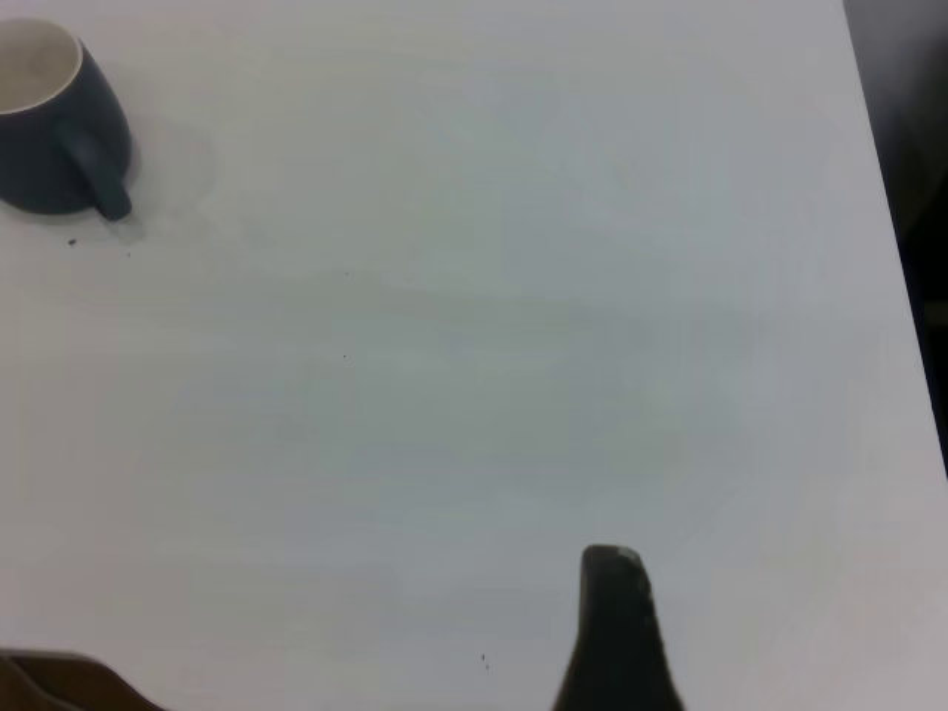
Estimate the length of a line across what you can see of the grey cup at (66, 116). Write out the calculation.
Actual span ≈ 10.6 cm
Edge pixels: (66, 31), (66, 214)
Span in pixels = 214 - 31 = 183 px
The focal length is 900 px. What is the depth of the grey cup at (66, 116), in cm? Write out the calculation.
Distance = focal length * actual span / span in pixels = 900 * 10.6 / 183 = 52.1 cm
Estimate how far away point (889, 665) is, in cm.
44.6
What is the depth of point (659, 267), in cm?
55.9
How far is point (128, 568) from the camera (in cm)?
46.0
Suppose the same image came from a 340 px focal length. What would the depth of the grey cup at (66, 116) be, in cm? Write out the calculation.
Distance = focal length * actual span / span in pixels = 340 * 10.6 / 183 = 19.7 cm
